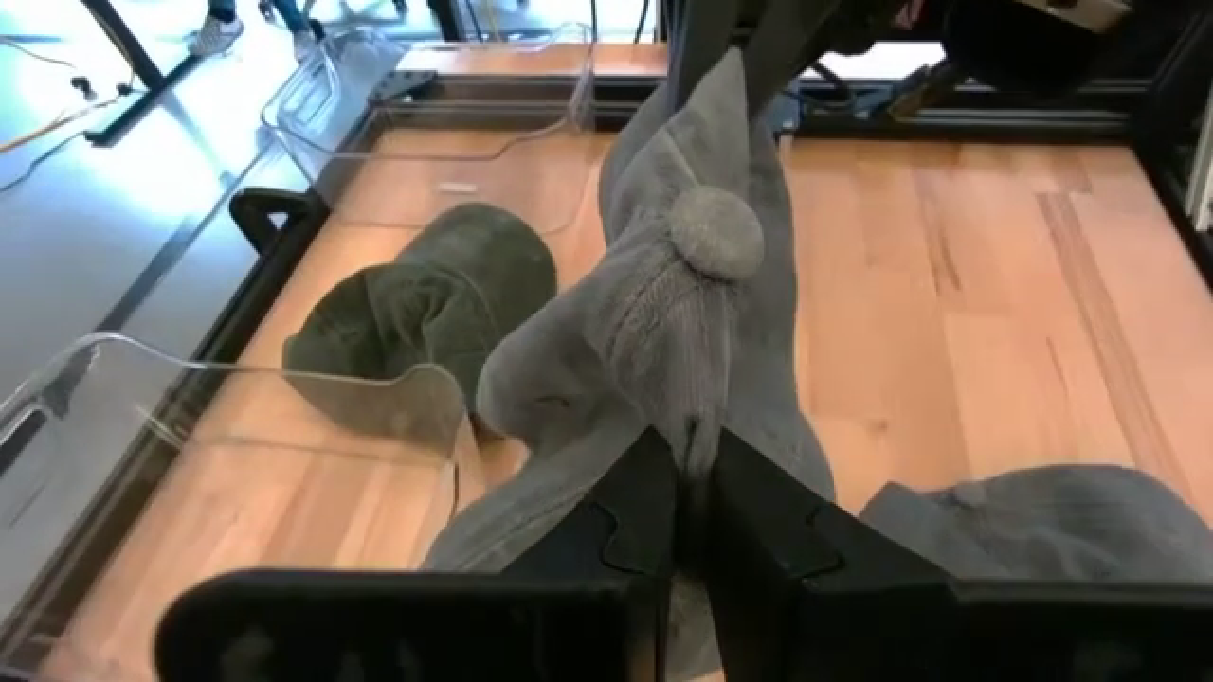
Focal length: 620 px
Work out how far the top button at <717, 226> is from the camera's viewpoint. Reply in plain English. The distance from the camera to the top button at <717, 226> is 11.1 centimeters.
Does the top button at <717, 226> fit in 4 centimeters of space side to side? Write 1 for yes and 0 for no. 1
